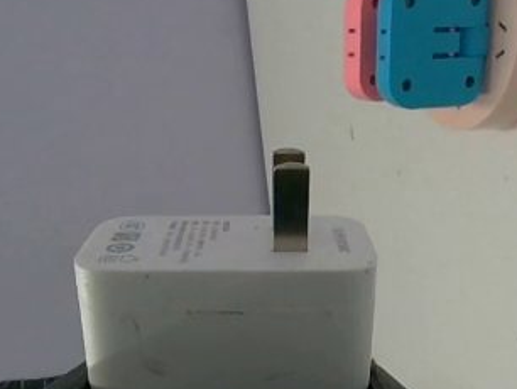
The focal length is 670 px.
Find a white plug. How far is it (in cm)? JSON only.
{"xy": [227, 325], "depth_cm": 11.9}
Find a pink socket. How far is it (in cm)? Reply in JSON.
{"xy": [362, 7], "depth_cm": 35.8}
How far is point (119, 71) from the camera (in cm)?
71.3
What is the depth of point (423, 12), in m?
0.330
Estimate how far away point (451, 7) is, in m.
0.333
